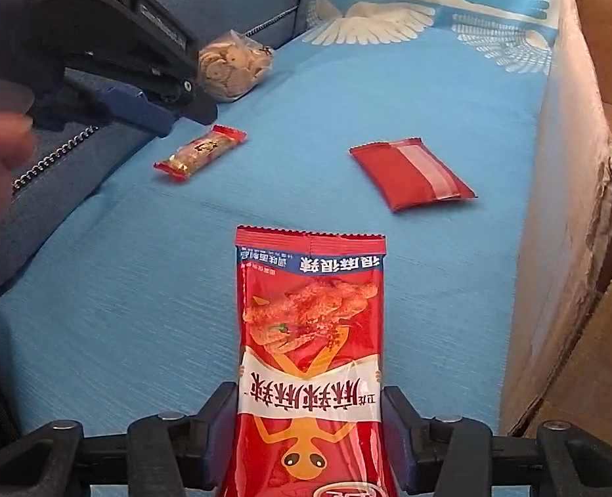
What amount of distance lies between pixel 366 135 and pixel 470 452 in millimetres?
311

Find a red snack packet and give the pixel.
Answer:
(310, 379)

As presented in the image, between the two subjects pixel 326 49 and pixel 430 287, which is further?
pixel 326 49

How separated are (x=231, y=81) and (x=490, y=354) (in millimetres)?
313

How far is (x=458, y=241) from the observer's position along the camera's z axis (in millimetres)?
270

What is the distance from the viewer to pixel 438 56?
0.498 meters

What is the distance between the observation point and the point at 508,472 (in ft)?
0.268

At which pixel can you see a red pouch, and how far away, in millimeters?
(412, 172), 304 millimeters

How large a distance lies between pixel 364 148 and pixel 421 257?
104mm

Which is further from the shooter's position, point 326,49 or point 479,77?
point 326,49

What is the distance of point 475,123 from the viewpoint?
375mm

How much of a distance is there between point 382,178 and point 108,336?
7.32 inches

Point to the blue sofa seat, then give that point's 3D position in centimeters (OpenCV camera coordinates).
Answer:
(132, 301), at (-8.8, 2.6, 23.7)

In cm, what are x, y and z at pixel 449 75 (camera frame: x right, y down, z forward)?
(14.1, -17.2, 45.1)

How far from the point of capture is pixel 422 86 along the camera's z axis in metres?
0.432

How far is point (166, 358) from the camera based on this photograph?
0.208m

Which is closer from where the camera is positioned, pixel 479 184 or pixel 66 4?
pixel 66 4

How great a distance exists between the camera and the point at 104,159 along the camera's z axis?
327 mm

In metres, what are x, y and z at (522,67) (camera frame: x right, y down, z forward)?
(0.237, -0.203, 0.479)

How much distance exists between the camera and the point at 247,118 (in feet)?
1.308
